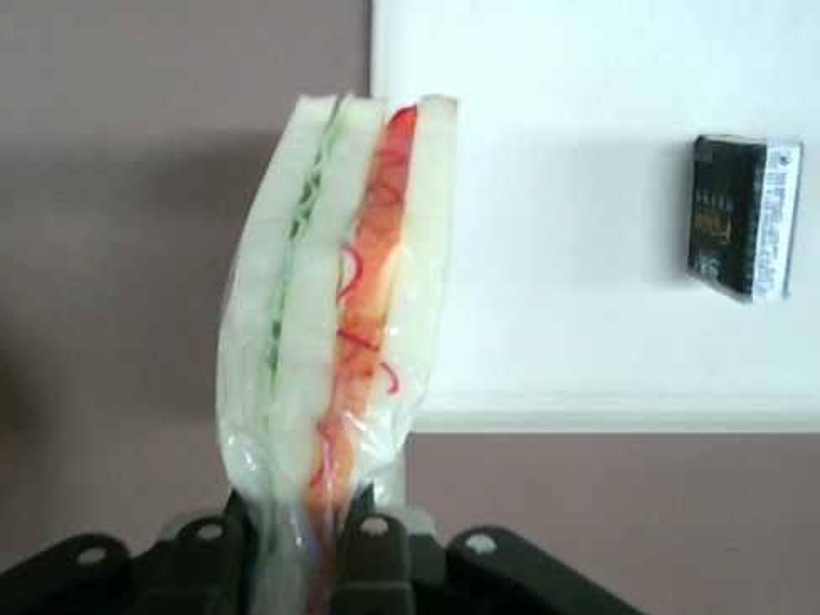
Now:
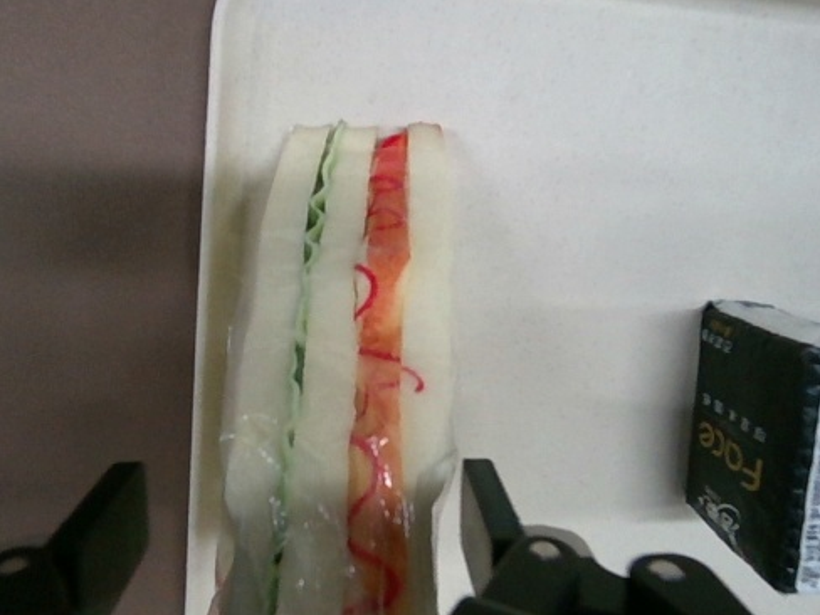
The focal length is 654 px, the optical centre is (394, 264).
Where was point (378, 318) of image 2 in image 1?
moved
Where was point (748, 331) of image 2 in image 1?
[722, 146]
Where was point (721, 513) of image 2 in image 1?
[708, 267]
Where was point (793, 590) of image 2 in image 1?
[751, 301]
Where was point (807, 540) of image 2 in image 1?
[758, 268]
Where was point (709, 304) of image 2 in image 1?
[700, 137]
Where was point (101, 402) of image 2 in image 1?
hidden
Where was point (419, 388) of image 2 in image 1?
moved
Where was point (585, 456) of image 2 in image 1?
[619, 244]
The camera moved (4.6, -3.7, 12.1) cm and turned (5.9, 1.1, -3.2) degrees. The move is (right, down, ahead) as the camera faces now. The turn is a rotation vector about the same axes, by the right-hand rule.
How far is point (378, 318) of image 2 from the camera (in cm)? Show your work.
Same point in image 1: it moved, so can't triangulate
Depth by eye ≈ 15.7 cm
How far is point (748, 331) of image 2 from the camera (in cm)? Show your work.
Same point in image 1: (722, 146)
Lens distortion: small
Without the rotation = (722, 146) rotated by (-5.9, -1.1, 3.2) degrees = (707, 233)
Shift in y = 233 - 331 = -98 px
Pixels from centre = 233 - 264 = -31 px
Depth = (focal length · move down - pixels from centre · move ahead) / shift = (654 · (-3.7) - (-31) · 12.1) / (-98) = (-2419.8 - (-375.1)) / (-98) = -2044.7 / (-98) = 20.9 cm
